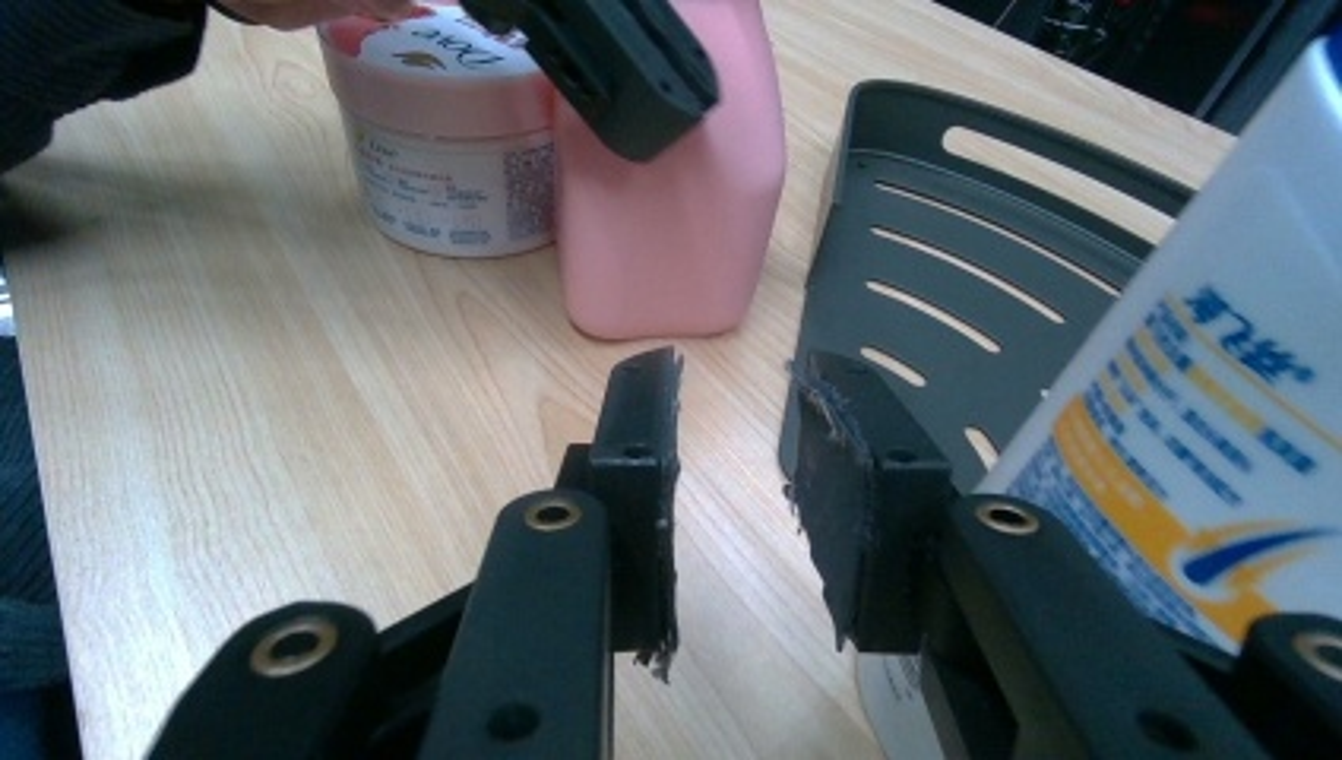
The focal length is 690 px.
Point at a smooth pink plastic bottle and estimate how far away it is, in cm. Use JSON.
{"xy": [663, 223], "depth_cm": 20.8}
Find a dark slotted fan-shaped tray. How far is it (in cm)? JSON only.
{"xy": [970, 273], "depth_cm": 28.7}
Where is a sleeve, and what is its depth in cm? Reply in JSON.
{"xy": [90, 52], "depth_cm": 19.4}
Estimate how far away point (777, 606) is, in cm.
17.9
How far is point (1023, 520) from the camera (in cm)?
7.0
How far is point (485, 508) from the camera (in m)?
0.189
